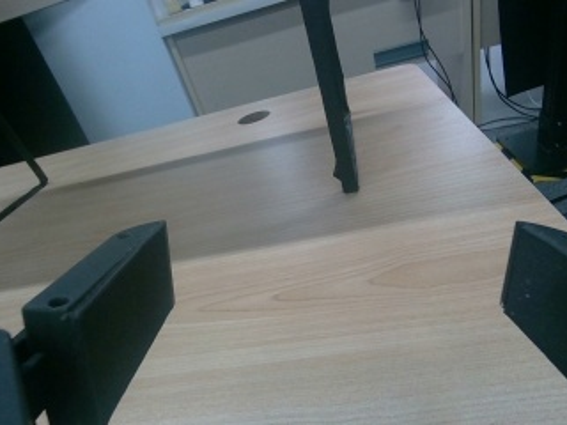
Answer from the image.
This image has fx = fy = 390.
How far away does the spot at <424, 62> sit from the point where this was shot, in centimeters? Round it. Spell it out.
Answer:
one hundred fifty-seven centimetres
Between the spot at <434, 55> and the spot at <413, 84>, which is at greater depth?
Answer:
the spot at <434, 55>
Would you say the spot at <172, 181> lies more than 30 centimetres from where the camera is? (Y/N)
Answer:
Y
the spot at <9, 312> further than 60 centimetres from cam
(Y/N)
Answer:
N
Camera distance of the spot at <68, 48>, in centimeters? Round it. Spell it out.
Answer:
one hundred seventy-five centimetres
